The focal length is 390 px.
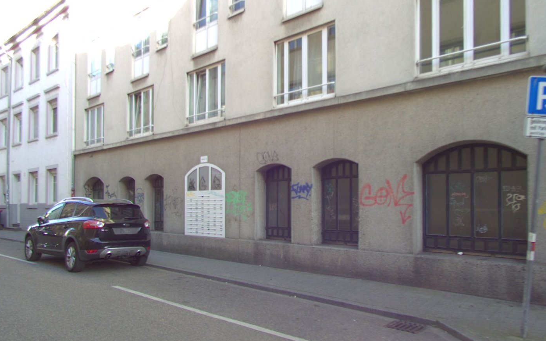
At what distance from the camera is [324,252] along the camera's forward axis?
8073 millimetres

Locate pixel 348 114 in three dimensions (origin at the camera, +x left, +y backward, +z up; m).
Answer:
(-1.53, -7.92, 1.10)

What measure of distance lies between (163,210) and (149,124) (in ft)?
9.60

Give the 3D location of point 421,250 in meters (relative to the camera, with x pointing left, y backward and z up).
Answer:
(-2.65, -6.84, -1.39)

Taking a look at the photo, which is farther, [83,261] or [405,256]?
[83,261]

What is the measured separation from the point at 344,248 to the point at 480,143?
10.1 feet

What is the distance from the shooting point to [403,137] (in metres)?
7.11

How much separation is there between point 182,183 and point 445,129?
24.5ft

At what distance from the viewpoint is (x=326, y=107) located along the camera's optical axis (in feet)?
27.1

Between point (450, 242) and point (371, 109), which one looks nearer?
point (450, 242)

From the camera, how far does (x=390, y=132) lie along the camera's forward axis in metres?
7.28

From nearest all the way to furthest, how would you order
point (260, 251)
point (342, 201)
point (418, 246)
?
point (418, 246), point (342, 201), point (260, 251)

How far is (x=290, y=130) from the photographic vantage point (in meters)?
8.88

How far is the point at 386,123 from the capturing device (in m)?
7.36

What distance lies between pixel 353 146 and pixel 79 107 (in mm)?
13123

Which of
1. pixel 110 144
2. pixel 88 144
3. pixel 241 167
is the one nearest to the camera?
pixel 241 167

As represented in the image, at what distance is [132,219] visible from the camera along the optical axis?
9.20 meters

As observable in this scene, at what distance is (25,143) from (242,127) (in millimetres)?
15494

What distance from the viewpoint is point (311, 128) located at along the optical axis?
27.8 feet

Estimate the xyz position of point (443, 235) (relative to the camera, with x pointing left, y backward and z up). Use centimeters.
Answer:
(-308, -693, -114)

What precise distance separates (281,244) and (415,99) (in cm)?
412

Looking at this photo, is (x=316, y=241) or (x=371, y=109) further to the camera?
(x=316, y=241)

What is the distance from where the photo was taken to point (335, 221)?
30.7ft
